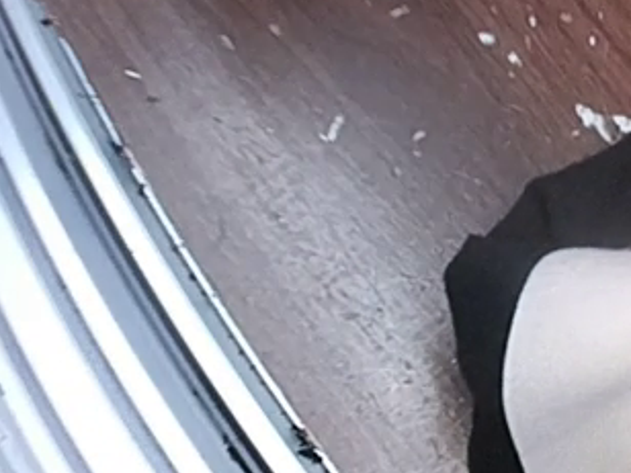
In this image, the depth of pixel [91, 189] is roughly 0.219 m.
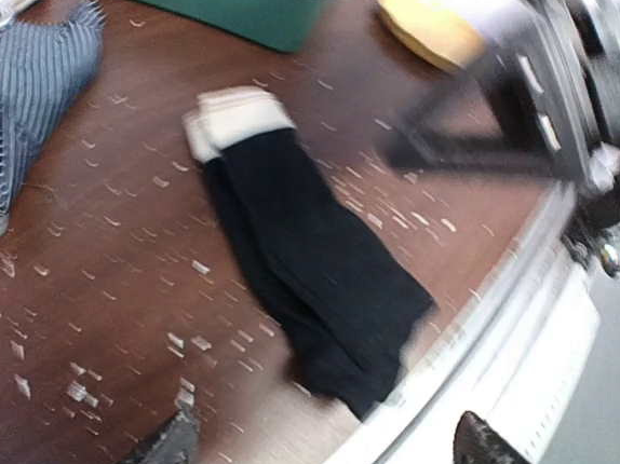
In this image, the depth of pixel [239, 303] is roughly 0.229 m.
